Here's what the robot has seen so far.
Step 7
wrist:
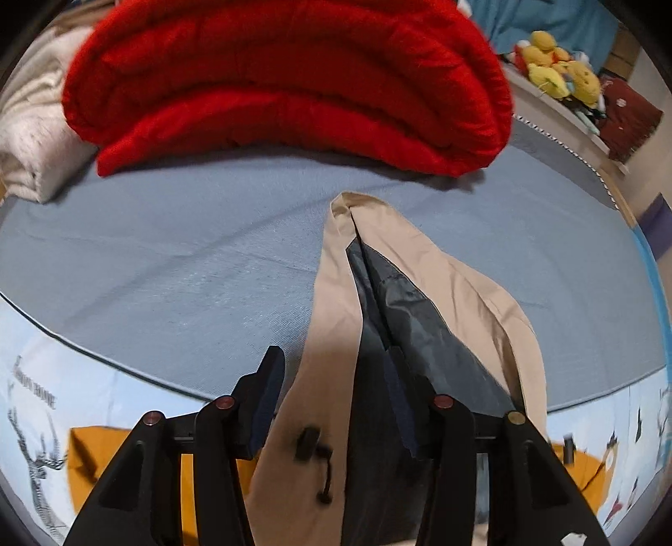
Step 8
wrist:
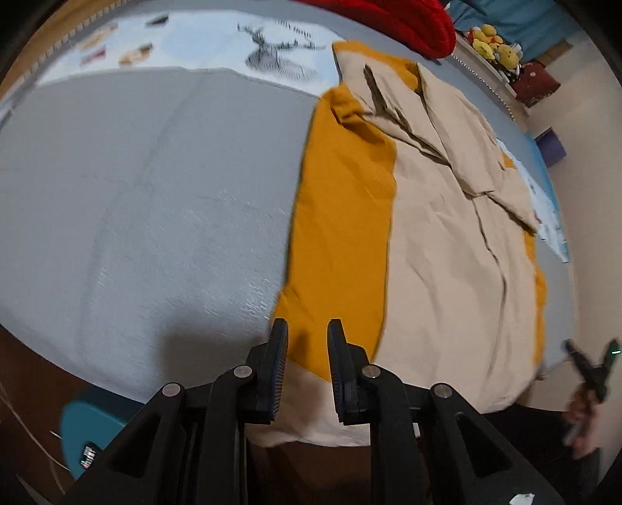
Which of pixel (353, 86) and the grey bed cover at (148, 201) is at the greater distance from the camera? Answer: Pixel (353, 86)
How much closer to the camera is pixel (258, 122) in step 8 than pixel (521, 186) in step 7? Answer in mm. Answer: 105 mm
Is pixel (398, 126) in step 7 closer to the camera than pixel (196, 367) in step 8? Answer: No
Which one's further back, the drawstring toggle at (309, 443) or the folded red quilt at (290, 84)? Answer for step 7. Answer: The folded red quilt
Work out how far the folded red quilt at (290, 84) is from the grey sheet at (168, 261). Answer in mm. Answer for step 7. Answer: ~207 mm
